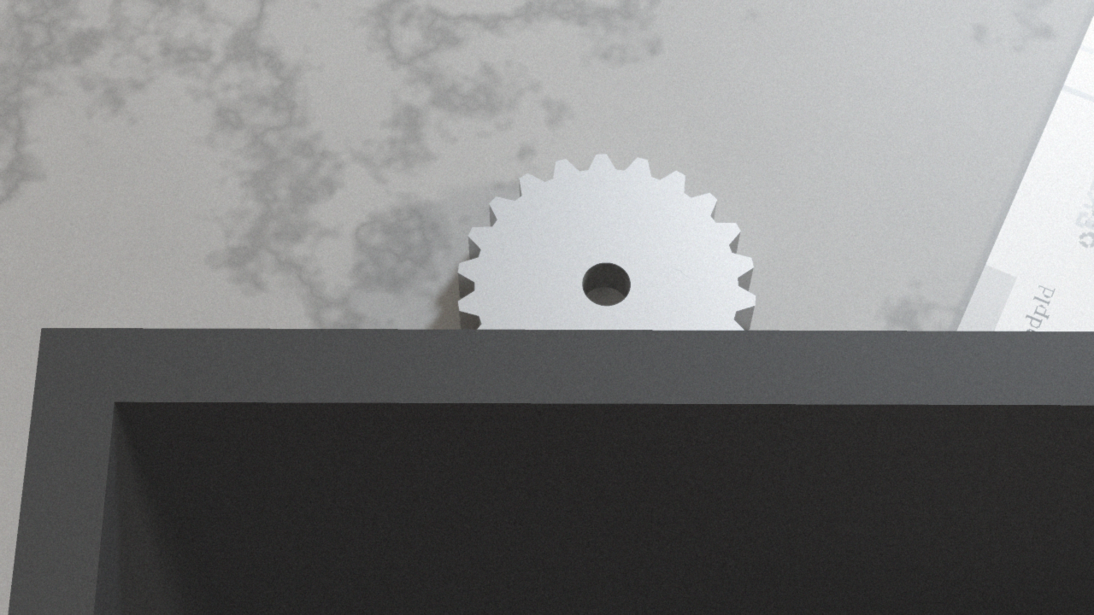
Distance from camera to the spot at <437, 339>: does it exceed 410 mm?
Answer:
No
Distance from camera to the spot at <340, 383>: does it exceed 400 mm?
Answer:
No
Distance from camera to the spot at <878, 23>: does it exceed 220 mm?
Answer:
Yes
Distance from camera to the spot at <173, 168>: does it exceed 700 mm?
Answer:
No
Distance from camera to the spot at <629, 291>: does it exceed 700 mm?
Answer:
No
Distance from camera to the spot at <826, 170>: does it exceed 590 mm?
Answer:
No
How far is the spot at <344, 584> from me, looking through this camera (mm)?
Answer:
291
